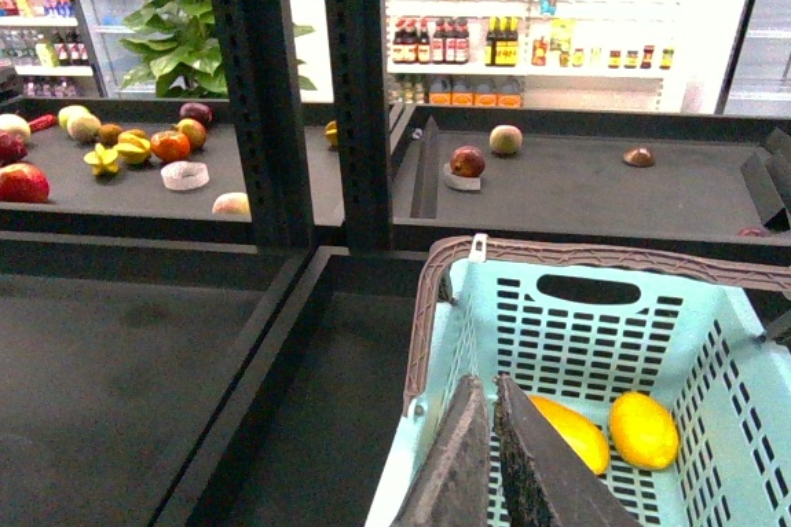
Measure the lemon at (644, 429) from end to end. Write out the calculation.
Actual span ≈ 7.6 cm
Edge pixels: (644, 395), (644, 468)
Apparent span = 468 - 395 = 73 px
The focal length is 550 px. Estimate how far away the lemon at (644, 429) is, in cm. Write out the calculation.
Distance from the camera = focal length * actual span / apparent span = 550 * 7.6 / 73 = 57.3 cm
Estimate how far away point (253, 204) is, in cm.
83.9
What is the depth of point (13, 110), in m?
1.655
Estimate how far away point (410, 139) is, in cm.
151.9
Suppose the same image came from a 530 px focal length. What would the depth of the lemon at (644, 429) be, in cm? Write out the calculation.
Distance from the camera = focal length * actual span / apparent span = 530 * 7.6 / 73 = 55.2 cm
